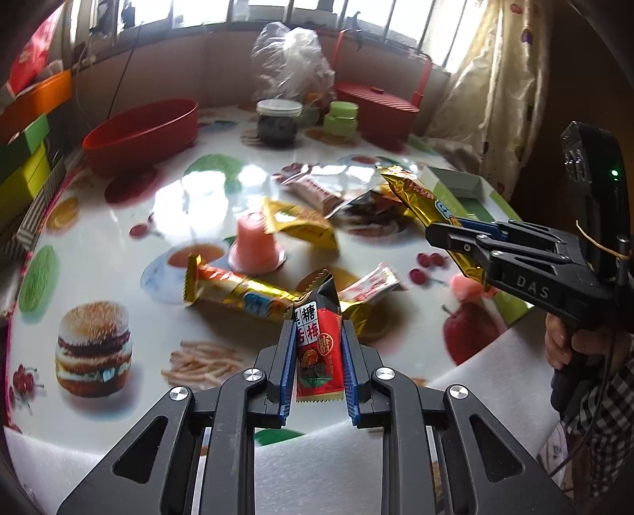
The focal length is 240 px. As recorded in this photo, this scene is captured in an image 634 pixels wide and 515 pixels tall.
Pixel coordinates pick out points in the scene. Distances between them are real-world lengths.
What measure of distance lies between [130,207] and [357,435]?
1.030 feet

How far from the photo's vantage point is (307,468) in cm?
11.1

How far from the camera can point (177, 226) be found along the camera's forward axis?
213mm

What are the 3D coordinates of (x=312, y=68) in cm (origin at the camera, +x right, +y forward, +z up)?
(-0.4, 35.4, 37.8)

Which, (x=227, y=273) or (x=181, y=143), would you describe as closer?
(x=227, y=273)

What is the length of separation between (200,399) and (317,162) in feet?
1.061

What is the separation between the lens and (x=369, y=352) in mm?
91

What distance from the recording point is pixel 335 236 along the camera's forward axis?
0.214m

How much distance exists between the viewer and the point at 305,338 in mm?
108

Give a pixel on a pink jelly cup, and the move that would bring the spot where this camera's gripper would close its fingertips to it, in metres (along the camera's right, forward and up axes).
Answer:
(256,247), offset (-0.044, 0.051, 0.049)

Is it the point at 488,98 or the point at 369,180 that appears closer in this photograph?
the point at 369,180

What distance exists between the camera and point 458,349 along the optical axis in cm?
18.2

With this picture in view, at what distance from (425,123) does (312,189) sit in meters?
0.724

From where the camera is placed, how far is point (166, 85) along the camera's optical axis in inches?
14.38

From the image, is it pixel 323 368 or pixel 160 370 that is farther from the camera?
pixel 160 370

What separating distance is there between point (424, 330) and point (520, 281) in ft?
0.361

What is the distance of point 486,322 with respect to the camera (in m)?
0.204

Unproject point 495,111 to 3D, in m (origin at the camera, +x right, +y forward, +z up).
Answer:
(0.556, 0.480, 0.477)
